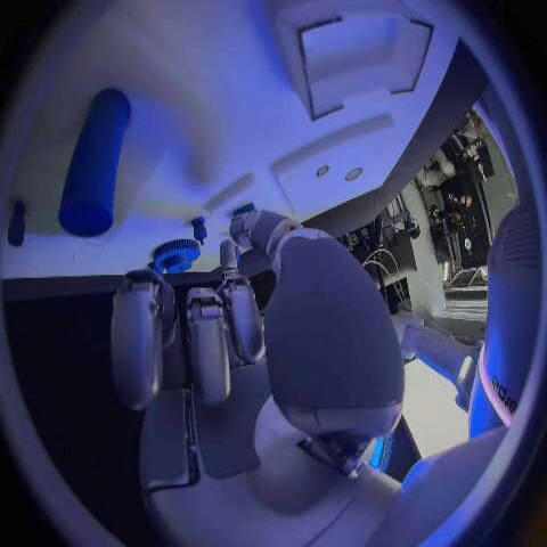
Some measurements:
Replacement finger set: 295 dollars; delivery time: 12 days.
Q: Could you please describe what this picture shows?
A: A robotic hand with grey fingers reaches toward a pale work surface holding several blue parts and a pale open frame, all under bluish light.
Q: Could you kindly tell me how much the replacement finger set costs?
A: The replacement finger set costs 295 dollars.
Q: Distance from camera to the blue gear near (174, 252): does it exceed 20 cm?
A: no
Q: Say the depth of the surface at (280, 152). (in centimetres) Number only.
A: 10.4
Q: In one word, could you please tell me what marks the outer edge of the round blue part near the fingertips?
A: Teeth
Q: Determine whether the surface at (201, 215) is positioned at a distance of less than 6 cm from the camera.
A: no
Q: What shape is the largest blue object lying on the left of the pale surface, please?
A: It is a long cylinder with rounded ends.
